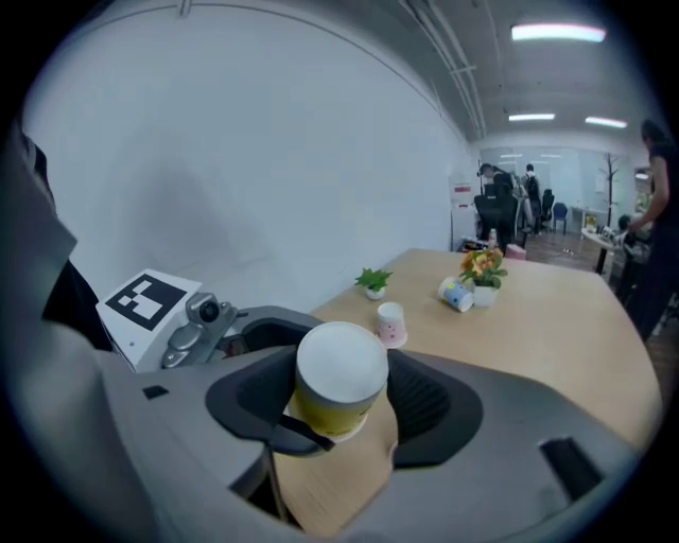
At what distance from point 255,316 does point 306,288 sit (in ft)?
1.34

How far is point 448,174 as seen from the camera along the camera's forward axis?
63.19 inches

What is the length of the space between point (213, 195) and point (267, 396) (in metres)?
0.47

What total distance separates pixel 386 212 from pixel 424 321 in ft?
2.00

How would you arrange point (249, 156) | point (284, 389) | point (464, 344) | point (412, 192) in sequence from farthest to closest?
point (412, 192) → point (249, 156) → point (464, 344) → point (284, 389)

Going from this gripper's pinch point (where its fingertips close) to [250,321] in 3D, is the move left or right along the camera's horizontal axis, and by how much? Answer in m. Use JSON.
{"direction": "left", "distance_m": 0.075}

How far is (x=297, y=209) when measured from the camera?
492 millimetres

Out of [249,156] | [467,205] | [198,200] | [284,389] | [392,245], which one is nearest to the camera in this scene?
[284,389]

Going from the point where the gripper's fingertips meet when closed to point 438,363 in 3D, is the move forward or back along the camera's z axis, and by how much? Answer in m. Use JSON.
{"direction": "back", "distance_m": 0.045}

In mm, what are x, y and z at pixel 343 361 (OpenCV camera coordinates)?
(2, 53, 83)

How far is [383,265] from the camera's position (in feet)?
2.63

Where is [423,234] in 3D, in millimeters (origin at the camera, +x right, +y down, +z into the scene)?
(660, -258, 1158)

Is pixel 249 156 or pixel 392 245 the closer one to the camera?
pixel 249 156

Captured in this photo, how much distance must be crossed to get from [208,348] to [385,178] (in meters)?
0.93

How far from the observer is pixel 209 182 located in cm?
31.7

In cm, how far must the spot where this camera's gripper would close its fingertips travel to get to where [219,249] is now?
41.5

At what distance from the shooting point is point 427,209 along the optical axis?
46.24 inches

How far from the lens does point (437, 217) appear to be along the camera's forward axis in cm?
137.1

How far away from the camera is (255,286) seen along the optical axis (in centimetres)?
43.4

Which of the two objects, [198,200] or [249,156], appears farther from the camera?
[249,156]

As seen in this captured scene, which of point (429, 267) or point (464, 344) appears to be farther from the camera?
point (429, 267)

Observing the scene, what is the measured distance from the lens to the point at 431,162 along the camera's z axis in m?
1.21

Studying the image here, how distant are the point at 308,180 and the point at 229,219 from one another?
28.2 cm

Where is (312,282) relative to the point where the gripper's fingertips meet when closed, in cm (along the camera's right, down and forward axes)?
(-9.1, 0.0, 45.3)

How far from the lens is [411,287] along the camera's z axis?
0.54 m

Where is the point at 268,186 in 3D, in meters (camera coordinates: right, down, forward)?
(-0.211, -0.243, 0.422)

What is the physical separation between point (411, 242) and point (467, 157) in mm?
3726
